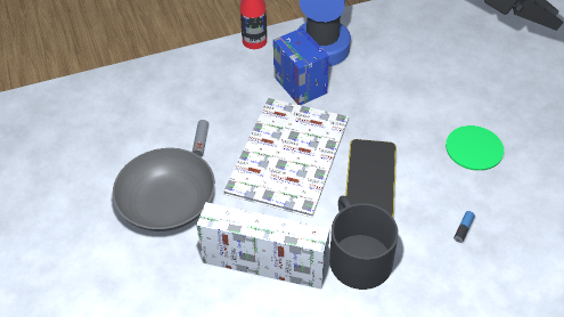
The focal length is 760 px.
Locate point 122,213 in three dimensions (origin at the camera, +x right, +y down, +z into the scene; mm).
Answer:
(-226, 78, 1084)

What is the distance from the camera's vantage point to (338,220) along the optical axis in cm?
104.1

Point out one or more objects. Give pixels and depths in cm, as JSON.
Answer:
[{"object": "phone", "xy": [372, 173], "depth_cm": 116.1}, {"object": "box", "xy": [263, 244], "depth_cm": 99.7}, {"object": "bottle", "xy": [253, 16], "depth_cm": 129.9}]

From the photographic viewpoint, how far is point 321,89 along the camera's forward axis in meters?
1.27

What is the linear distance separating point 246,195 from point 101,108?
31.3 cm

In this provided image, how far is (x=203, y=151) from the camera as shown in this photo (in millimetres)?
1191

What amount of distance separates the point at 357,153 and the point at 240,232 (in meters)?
0.28

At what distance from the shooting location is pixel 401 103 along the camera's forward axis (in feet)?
4.16

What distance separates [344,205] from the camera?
105.6cm

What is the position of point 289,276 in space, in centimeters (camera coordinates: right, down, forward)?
(1.1, 16.0, 104.1)

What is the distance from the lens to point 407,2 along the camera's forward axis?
1.44 meters

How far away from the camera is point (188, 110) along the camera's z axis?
1.26 meters

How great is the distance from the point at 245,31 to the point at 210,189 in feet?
1.12

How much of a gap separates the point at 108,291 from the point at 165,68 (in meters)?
0.44

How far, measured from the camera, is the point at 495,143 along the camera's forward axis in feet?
3.94
